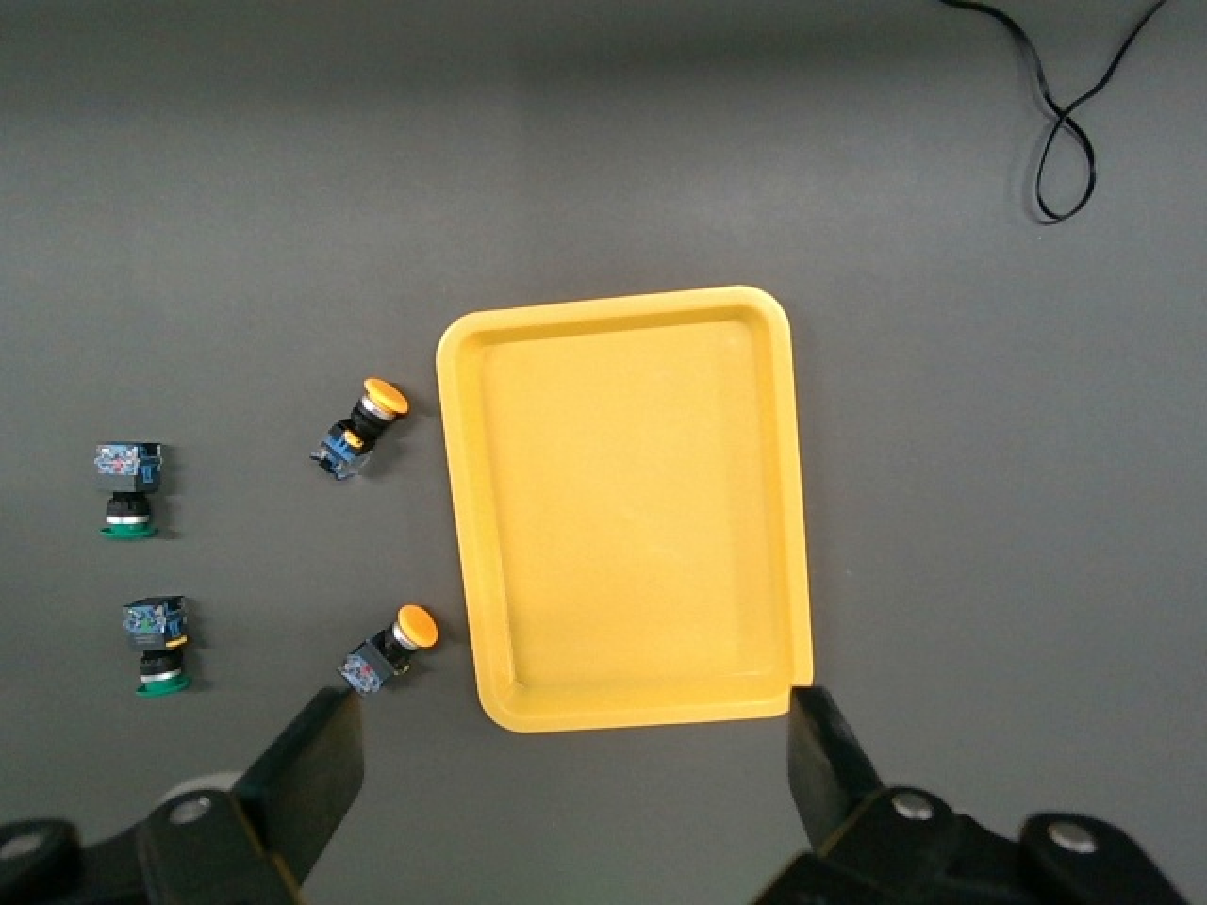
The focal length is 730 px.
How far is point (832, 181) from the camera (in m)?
0.547
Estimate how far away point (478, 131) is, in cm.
56.0
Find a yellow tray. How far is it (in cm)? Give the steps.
Location: (632, 511)
Opposite edges: (608, 299), (647, 725)
Size in the image = √((647 - 608)² + (725 - 299)²) = 428 px
True size ≈ 32.9 cm
Distance = focal length · true size / size in the image = 730 · 32.9 / 428 = 56.1 cm
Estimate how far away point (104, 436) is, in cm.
60.4
